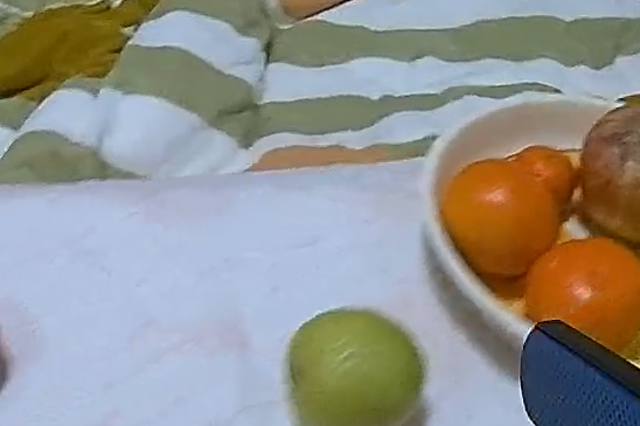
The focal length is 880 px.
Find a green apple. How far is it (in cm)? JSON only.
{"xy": [353, 363], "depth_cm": 31.7}
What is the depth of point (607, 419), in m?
0.111
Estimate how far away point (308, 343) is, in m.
0.326
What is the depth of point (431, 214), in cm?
39.6
